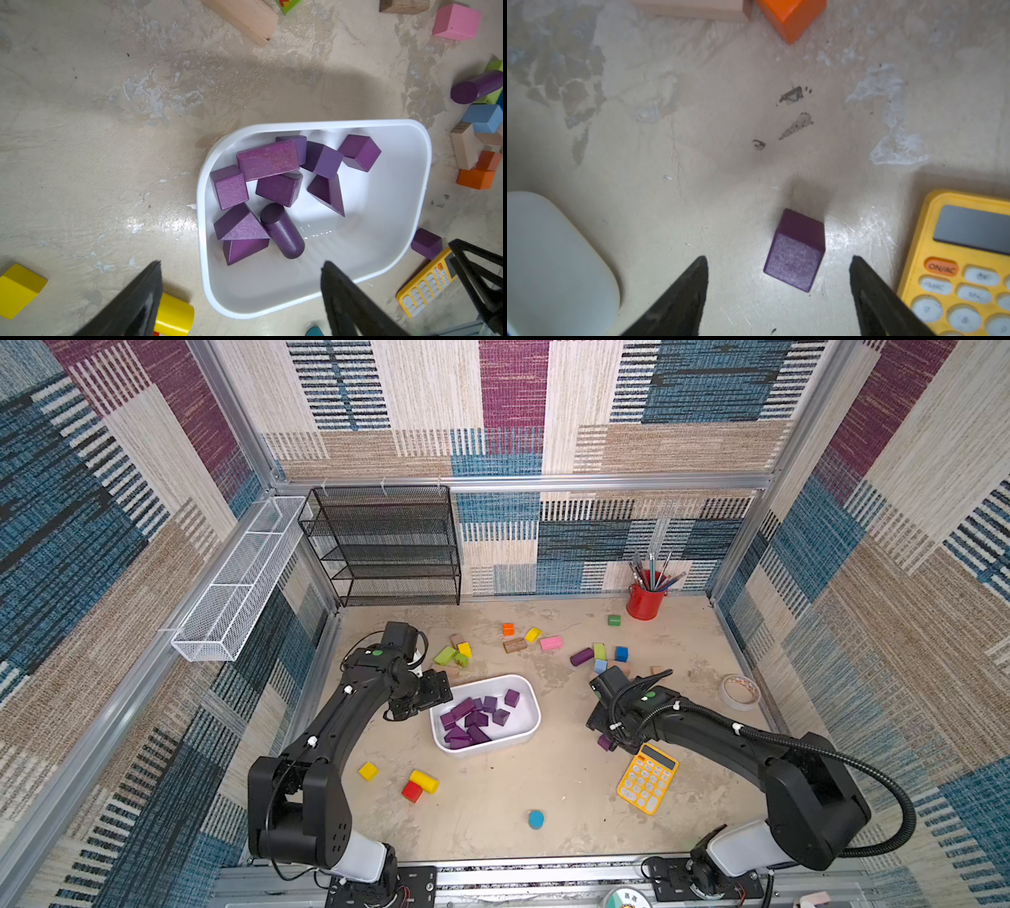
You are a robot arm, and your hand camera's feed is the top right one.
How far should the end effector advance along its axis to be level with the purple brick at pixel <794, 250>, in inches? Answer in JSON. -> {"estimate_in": 0.7}
